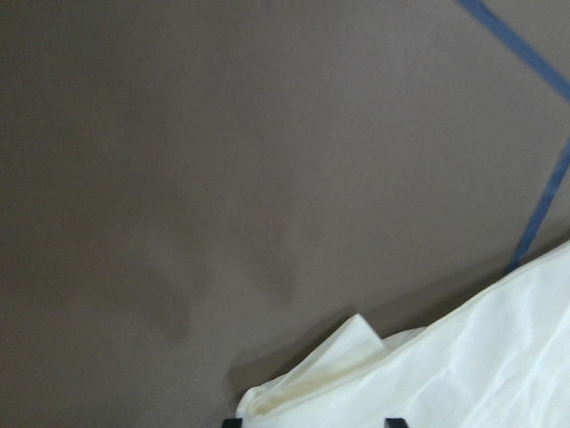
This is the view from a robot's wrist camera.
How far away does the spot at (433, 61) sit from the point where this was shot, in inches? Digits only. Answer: 8.4
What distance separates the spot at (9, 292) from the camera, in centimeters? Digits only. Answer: 16.3
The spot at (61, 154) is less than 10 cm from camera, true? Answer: No.
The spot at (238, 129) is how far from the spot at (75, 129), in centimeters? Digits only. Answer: 6.6
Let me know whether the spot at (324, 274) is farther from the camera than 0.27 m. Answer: No.
